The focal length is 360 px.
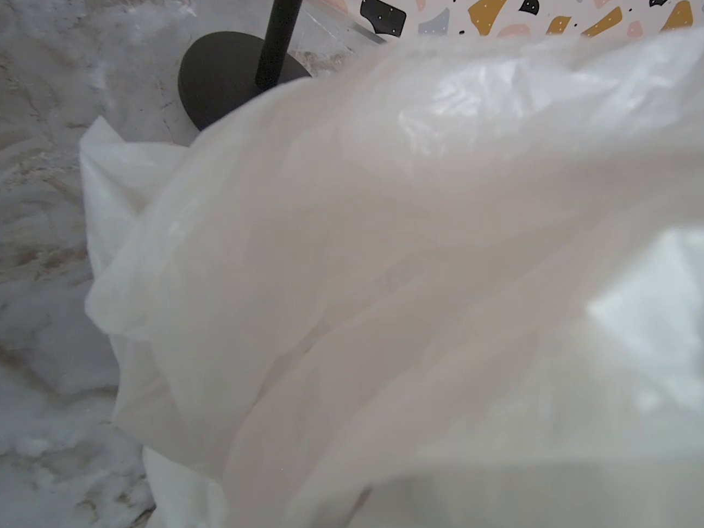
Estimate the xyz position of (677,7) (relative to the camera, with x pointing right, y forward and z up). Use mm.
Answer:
(402, 402, 297)

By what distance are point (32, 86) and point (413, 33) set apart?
0.383 m

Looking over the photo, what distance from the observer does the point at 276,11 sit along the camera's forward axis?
25.7cm

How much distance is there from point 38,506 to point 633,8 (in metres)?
0.670

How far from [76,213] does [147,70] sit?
0.386 ft

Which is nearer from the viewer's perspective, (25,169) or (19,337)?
(19,337)

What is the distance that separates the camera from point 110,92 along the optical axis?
0.914ft

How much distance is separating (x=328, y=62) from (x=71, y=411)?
335 millimetres

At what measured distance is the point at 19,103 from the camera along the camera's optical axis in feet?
0.832

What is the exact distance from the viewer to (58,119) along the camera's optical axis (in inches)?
10.20

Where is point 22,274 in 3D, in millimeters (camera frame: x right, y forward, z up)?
(-170, 221, -5)

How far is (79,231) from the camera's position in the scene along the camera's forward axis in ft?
0.785

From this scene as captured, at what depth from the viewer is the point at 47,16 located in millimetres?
281

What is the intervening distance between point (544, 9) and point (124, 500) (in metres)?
0.580

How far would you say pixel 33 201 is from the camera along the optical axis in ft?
0.775

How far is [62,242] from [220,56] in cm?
17.0

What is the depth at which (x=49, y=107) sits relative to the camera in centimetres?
25.9

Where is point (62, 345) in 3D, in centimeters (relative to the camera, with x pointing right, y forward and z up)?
(-14.9, 21.6, -4.0)

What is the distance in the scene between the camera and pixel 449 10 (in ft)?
1.445
